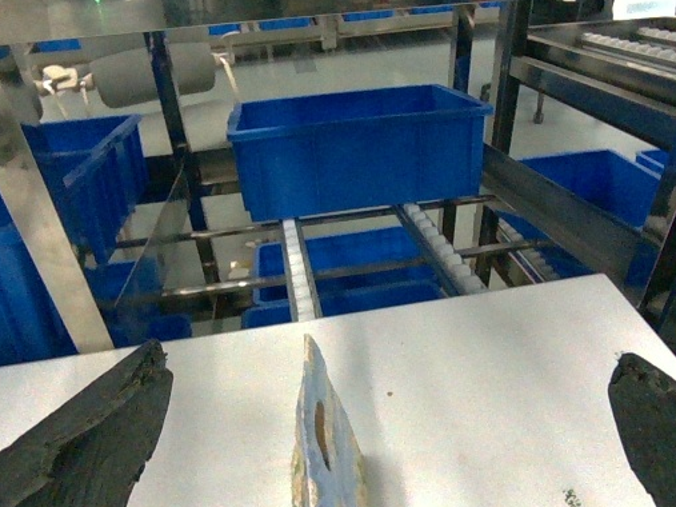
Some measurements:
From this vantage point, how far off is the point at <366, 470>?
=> Depth: 437 millimetres.
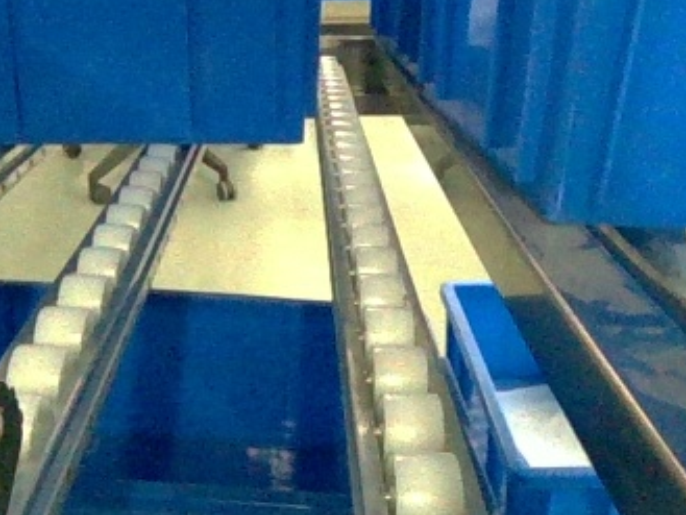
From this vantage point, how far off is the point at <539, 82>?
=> Depth: 413 millimetres.
